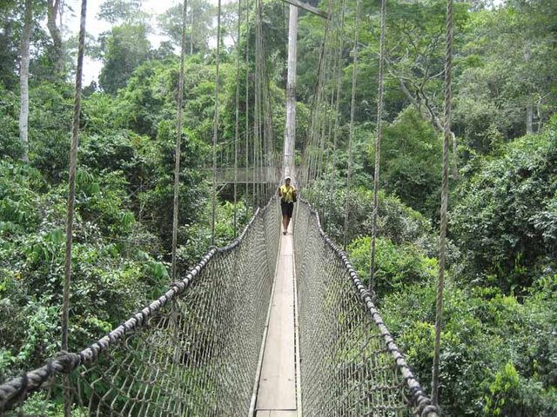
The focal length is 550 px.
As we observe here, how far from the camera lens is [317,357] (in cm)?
207

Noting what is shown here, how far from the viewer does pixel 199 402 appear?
1.51m

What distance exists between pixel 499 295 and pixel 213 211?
8.55 ft

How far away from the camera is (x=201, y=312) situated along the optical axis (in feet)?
5.21

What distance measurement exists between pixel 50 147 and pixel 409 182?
206 inches

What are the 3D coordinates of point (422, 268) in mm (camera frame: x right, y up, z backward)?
(1087, -457, -4184)

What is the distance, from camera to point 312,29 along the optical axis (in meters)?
11.9

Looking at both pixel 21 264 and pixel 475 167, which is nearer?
pixel 21 264

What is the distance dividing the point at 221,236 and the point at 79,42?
15.3 ft

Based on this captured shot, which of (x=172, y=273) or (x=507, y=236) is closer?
(x=172, y=273)

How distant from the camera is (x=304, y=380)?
236cm

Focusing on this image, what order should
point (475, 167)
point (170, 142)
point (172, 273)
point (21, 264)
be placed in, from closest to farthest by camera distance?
point (172, 273), point (21, 264), point (170, 142), point (475, 167)

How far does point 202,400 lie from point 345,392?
403 millimetres

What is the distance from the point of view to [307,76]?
14305 millimetres

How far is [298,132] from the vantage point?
12375 millimetres

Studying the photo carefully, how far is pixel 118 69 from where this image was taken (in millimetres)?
16484

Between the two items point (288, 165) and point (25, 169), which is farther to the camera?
point (288, 165)

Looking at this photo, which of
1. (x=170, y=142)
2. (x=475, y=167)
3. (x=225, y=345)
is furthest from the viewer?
(x=475, y=167)

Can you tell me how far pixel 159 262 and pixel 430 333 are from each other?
1.81 m

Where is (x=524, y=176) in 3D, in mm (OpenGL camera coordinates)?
(2123, 274, -4785)

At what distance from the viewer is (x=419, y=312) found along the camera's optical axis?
2.98 meters

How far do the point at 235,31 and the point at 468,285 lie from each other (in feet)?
52.7

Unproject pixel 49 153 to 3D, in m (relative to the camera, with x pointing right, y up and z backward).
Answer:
(-2.60, 0.63, -6.28)
